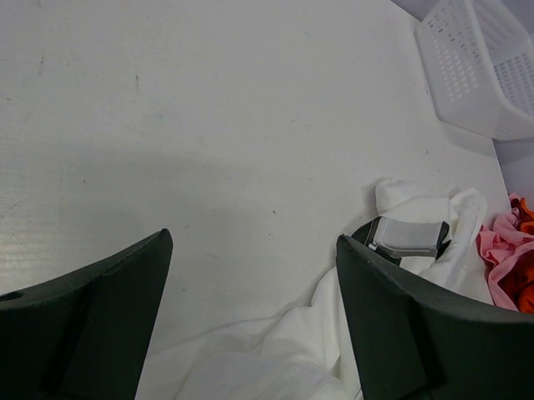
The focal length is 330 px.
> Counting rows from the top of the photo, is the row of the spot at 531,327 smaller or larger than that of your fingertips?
larger
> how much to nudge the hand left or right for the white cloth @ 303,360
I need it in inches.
right by 1.5 in
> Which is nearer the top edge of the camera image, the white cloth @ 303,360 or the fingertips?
the fingertips
